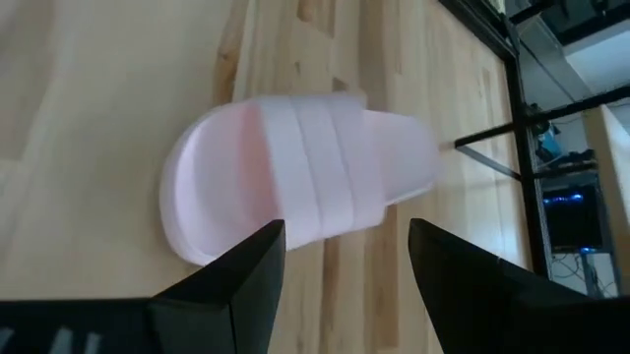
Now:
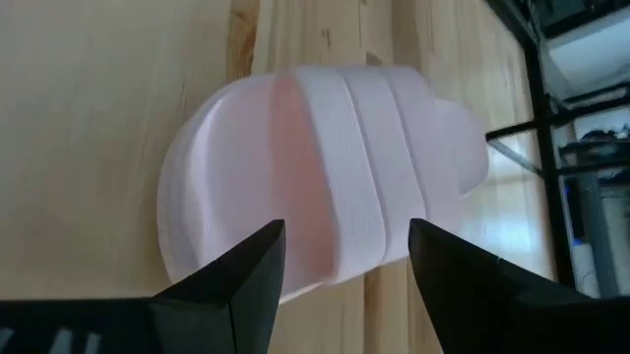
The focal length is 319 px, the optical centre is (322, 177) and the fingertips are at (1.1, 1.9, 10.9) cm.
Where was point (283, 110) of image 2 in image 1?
[248, 129]
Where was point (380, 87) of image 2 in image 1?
[320, 111]
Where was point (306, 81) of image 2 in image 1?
[266, 109]
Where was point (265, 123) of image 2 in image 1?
[236, 139]
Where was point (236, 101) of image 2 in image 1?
[215, 125]
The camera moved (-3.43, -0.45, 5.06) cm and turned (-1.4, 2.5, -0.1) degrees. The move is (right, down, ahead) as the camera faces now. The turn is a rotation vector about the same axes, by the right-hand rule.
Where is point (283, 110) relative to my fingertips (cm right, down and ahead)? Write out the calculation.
In image 1: (248, 129)
Lens distortion: small
With the camera's turn undone = (248, 129) rotated by (1.4, -2.5, 0.1) degrees = (233, 120)
Shift in x = 233 - 283 = -50 px
Pixels from centre = 233 - 322 = -89 px
Depth = (focal length * move right - pixels from centre * move ahead) / shift = (319 * (-3.43) - (-89) * 5.06) / (-50) = (-1094.17 - (-450.34)) / (-50) = -643.83 / (-50) = 12.9 cm
Right of the camera = (x - centre x) * depth / focal length = (283 - 322) * 12.9 / 319 = -1.6 cm
Down from the camera = (y - centre y) * depth / focal length = (110 - 177) * 12.9 / 319 = -2.7 cm
From the fingertips = (right, down, depth) - fingertips = (-1.6, -2.7, 12.9) - (1.1, 1.9, 10.9) = (-2.7, -4.6, 2.0) cm
If I closed now, would that point be between the fingertips? no
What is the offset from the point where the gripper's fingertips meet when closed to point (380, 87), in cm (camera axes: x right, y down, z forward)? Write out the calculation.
In image 1: (320, 111)
Lens distortion: small
With the camera's turn undone = (320, 111) rotated by (1.4, -2.5, 0.1) degrees = (306, 103)
Shift in x = 306 - 380 = -74 px
Pixels from centre = 306 - 322 = -16 px
Depth = (focal length * move right - pixels from centre * move ahead) / shift = (319 * (-3.43) - (-16) * 5.06) / (-74) = (-1094.17 - (-80.96)) / (-74) = -1013.21 / (-74) = 13.7 cm
Right of the camera = (x - centre x) * depth / focal length = (380 - 322) * 13.7 / 319 = 2.5 cm
Down from the camera = (y - centre y) * depth / focal length = (87 - 177) * 13.7 / 319 = -3.9 cm
From the fingertips = (right, down, depth) - fingertips = (2.5, -3.9, 13.7) - (1.1, 1.9, 10.9) = (1.4, -5.8, 2.8) cm
If I closed now, would that point be between the fingertips? no
